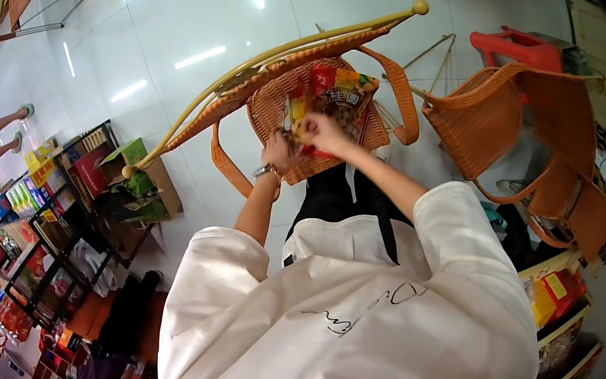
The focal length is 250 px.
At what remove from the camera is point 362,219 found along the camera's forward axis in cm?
60.1

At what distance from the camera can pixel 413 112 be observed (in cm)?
57.5

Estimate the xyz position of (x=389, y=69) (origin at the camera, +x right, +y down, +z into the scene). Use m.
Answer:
(0.203, -0.275, 0.504)

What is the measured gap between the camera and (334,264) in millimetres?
442

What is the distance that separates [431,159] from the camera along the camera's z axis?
4.330ft

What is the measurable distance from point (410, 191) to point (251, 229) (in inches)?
11.51

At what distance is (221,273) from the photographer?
0.994 feet

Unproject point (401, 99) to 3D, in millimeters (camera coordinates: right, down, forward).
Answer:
(244, -221, 551)

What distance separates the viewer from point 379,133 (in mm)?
821

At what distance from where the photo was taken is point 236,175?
0.664 m

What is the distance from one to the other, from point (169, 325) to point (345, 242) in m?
0.405

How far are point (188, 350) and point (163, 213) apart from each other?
1.306 metres

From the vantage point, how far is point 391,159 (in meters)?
1.303

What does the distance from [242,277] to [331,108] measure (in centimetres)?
56.6

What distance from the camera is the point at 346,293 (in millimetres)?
303

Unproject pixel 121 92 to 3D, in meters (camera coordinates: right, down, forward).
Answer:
(-1.077, -0.623, 1.151)

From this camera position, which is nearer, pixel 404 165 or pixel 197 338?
pixel 197 338

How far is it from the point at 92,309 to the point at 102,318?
17.6 centimetres

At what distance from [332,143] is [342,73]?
0.344 m
